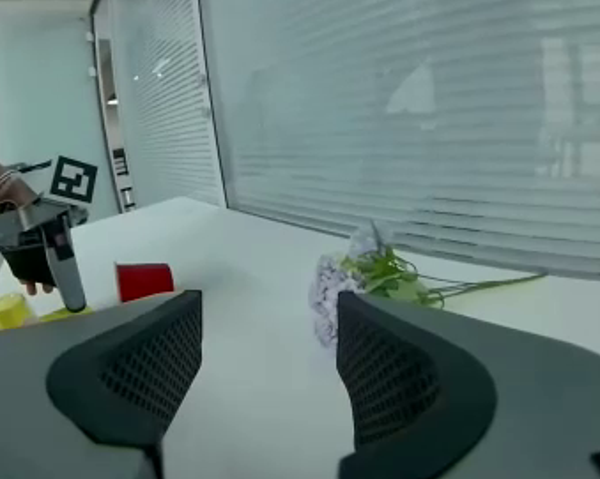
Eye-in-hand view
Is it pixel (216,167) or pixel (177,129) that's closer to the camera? pixel (216,167)
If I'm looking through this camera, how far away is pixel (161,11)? roughly 64.7 cm
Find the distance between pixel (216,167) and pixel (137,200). roughly 108.3 cm
